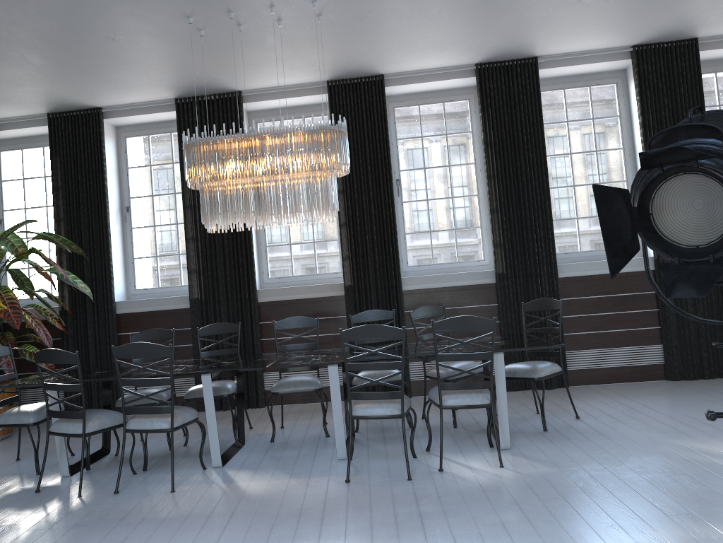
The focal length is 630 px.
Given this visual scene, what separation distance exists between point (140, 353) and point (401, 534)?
6.58ft

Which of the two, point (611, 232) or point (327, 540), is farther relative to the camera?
point (327, 540)

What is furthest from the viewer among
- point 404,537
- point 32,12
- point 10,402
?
point 10,402

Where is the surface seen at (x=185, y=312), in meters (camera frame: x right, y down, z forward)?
(-1.87, 0.70, 6.64)

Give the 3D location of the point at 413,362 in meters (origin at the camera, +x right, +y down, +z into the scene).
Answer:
(0.53, 1.18, 6.37)

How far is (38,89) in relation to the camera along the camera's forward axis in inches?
237

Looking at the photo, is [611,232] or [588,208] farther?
[588,208]

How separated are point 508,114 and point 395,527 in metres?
4.41

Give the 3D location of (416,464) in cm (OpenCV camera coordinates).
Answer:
(36, 143, 410)

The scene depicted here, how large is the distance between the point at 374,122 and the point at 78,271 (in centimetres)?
352

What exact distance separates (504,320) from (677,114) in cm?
263

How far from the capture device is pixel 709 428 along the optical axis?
4343 mm

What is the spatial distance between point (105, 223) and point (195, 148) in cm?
247

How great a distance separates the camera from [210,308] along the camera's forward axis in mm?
6528

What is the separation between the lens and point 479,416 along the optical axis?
5262mm

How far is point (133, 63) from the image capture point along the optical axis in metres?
5.57

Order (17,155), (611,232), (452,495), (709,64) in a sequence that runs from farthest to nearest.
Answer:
(17,155) > (709,64) > (452,495) > (611,232)

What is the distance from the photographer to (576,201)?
662cm

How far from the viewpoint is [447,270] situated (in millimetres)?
6709

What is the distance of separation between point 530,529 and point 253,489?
68.5 inches

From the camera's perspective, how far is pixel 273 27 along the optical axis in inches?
199

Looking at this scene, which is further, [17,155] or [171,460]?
[17,155]

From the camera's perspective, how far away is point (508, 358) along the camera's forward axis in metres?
6.22
